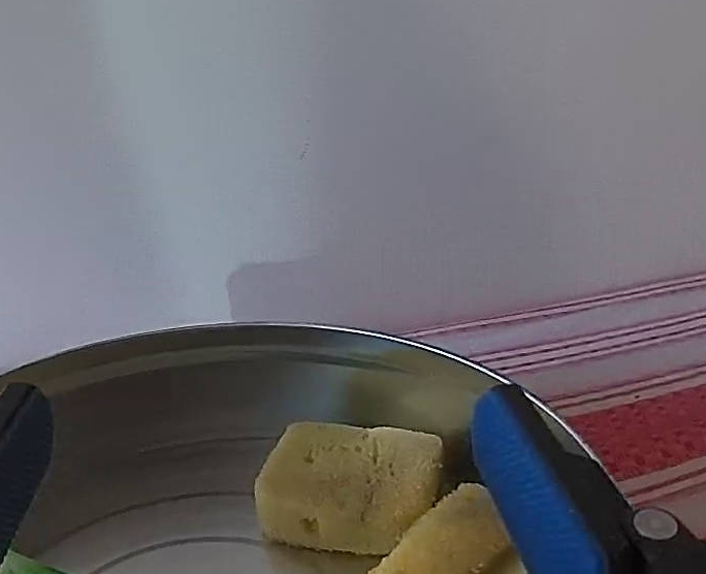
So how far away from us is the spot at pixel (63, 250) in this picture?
0.351 m

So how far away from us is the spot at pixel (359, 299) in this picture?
0.387 m

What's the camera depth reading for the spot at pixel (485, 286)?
0.396 m

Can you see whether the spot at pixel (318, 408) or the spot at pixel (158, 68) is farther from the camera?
the spot at pixel (158, 68)

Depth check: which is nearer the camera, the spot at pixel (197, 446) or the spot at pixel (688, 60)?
the spot at pixel (197, 446)

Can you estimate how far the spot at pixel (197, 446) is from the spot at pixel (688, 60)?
0.368 m

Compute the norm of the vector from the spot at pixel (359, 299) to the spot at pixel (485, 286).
0.080 m

